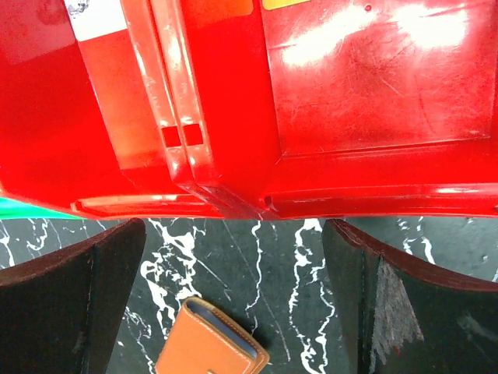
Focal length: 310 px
TCP lateral offset to the small orange-brown leather bifold wallet = left by 1.0 in
